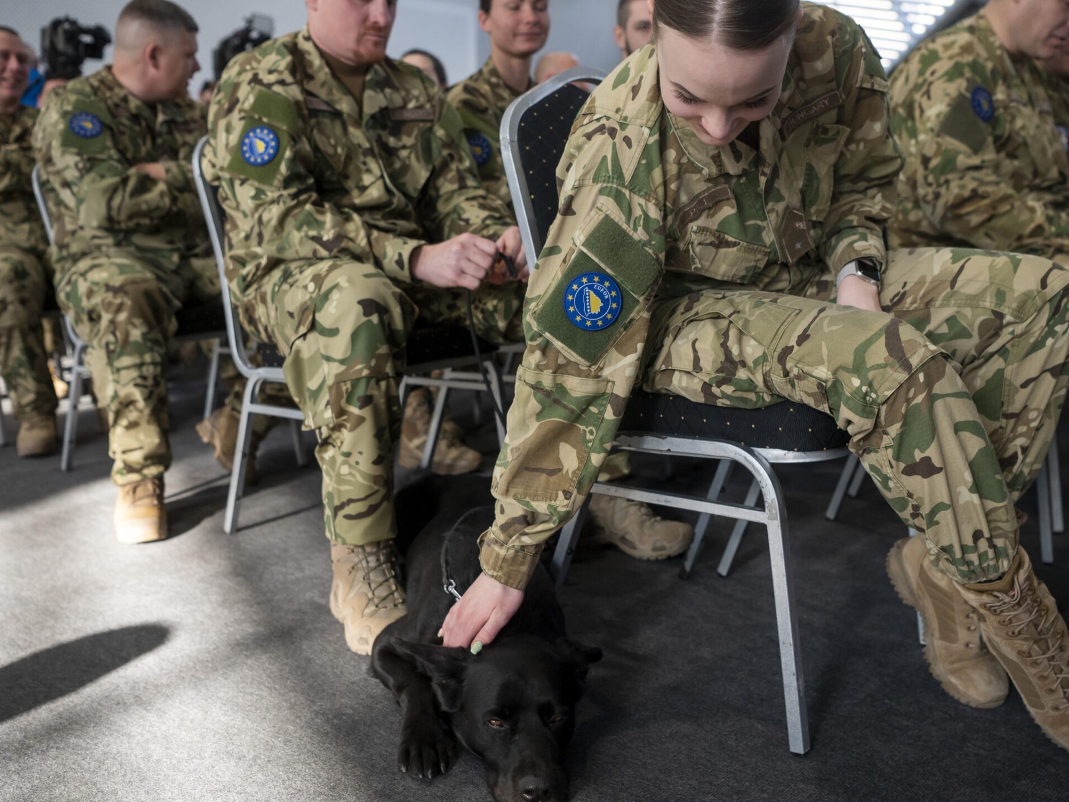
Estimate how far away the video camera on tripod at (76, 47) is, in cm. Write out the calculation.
Edges: (40, 42), (111, 42)
Physical size ≈ 32.1 cm
Size in the image = 111 - 40 = 71 px
Focal length ≈ 890 px
Depth = focal length · physical size / size in the image = 890 · 32.1 / 71 = 402.4 cm
